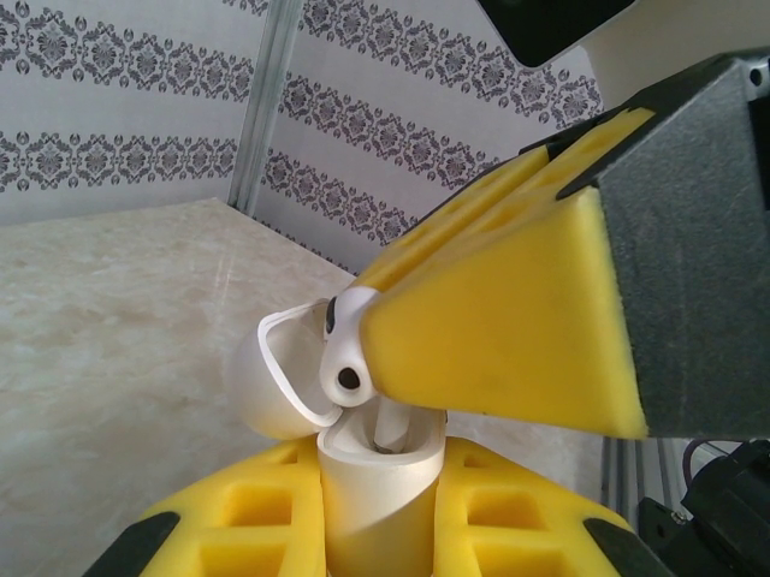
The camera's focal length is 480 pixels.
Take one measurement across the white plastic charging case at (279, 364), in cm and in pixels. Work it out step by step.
Real size: about 2.1 cm
Opposite edges: (273, 314), (288, 439)
Size in the image = sqrt((288 - 273)^2 + (439 - 314)^2) = 126 px
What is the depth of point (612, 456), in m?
0.556
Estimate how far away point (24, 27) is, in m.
0.487
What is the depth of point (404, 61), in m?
0.701
